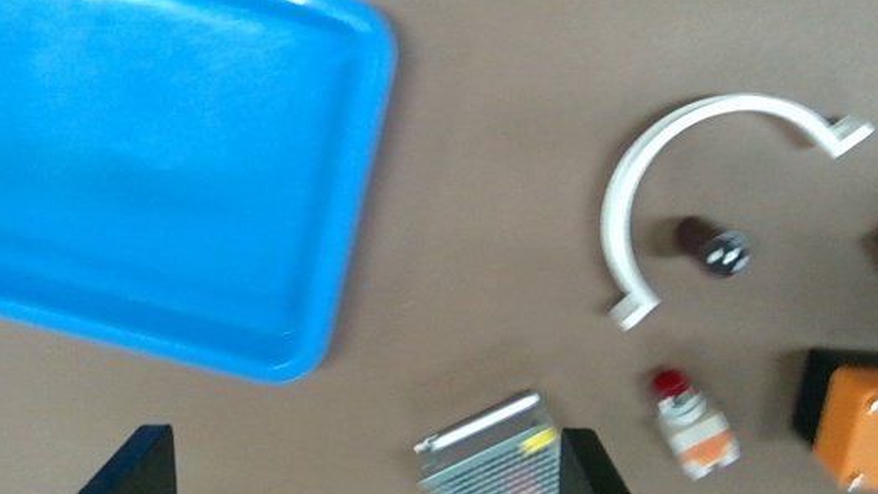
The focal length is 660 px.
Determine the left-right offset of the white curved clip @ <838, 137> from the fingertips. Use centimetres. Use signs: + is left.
-28.5

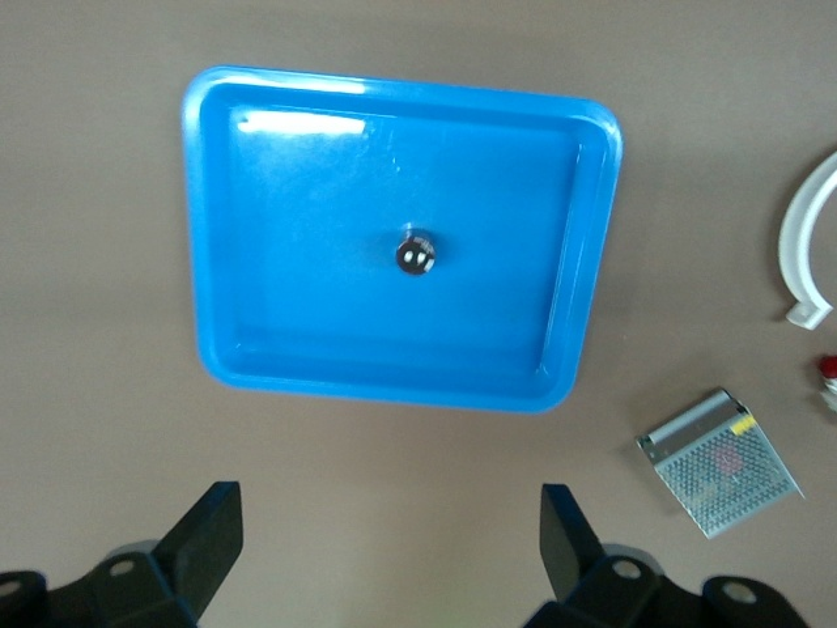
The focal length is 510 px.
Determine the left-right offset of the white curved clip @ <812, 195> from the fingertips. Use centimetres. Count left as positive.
-32.6

